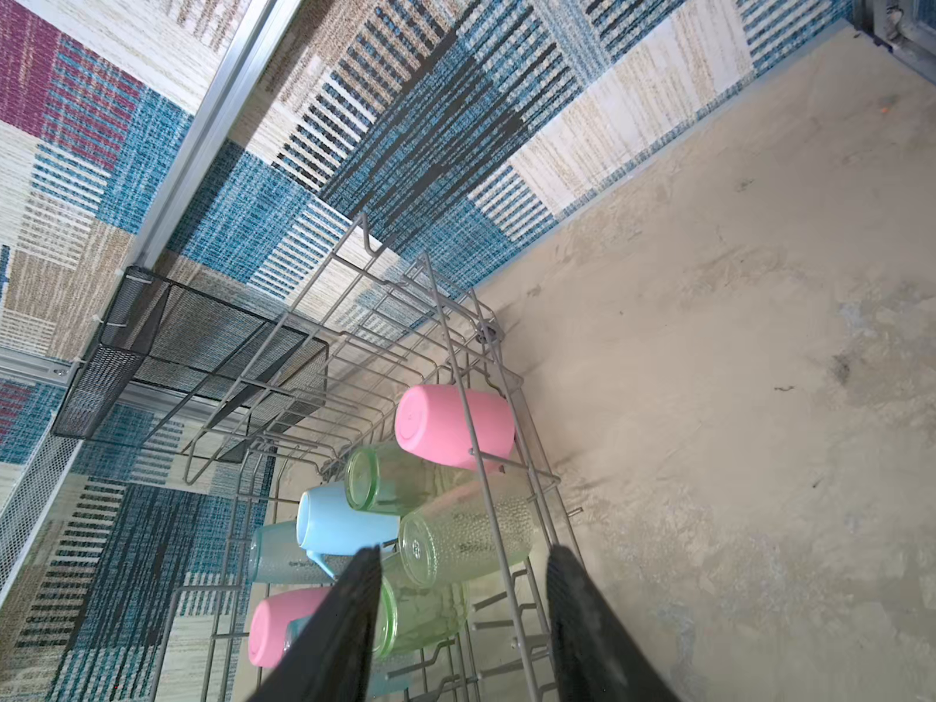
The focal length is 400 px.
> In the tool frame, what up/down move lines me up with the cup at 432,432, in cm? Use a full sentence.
The TCP, moving up or down in the tool frame to center on the cup at 432,432, needs to go 13.7 cm down.
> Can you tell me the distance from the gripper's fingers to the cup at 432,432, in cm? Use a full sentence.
The distance from the fingertips to the cup at 432,432 is 26.2 cm.
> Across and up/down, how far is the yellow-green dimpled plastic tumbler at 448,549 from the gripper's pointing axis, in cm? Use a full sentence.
To line the gripper up with the yellow-green dimpled plastic tumbler at 448,549 in its own frame, it should move 0.9 cm to the left and 18.0 cm down.
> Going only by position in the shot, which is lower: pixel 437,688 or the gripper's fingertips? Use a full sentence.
Pixel 437,688 is lower in the shot.
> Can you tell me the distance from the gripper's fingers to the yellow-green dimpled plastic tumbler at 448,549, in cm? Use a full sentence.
The distance from the fingertips to the yellow-green dimpled plastic tumbler at 448,549 is 23.1 cm.
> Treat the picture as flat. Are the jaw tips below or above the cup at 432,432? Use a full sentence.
In the picture, the jaw tips are below the cup at 432,432.
